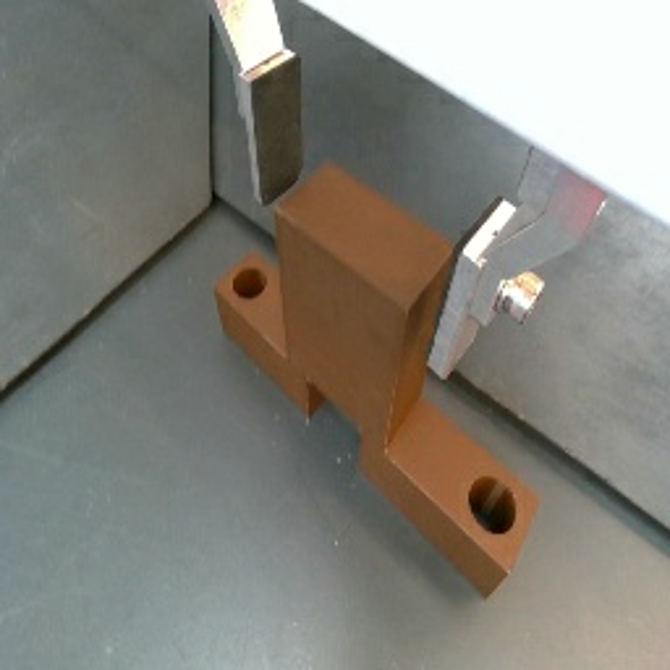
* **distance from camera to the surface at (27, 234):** 9 inches
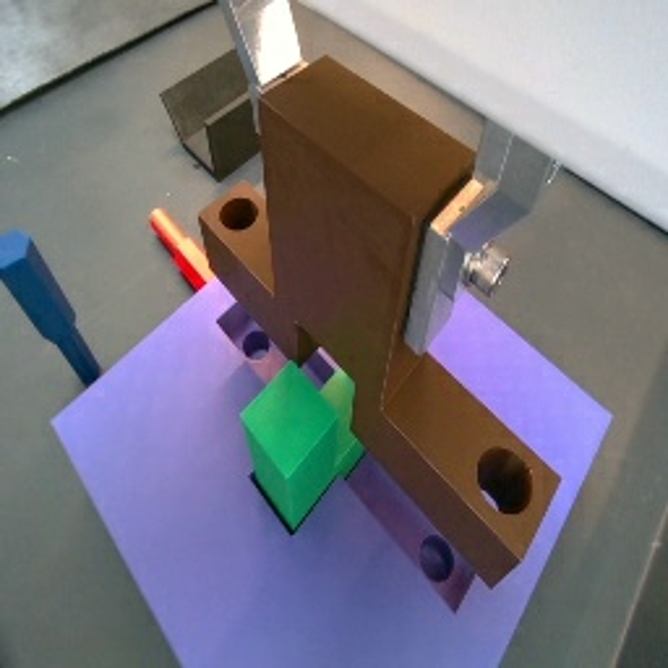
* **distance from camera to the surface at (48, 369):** 12 inches
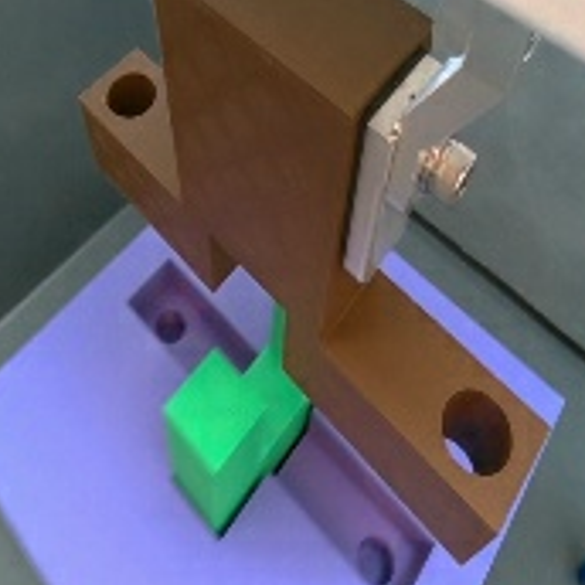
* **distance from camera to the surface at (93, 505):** 10 inches
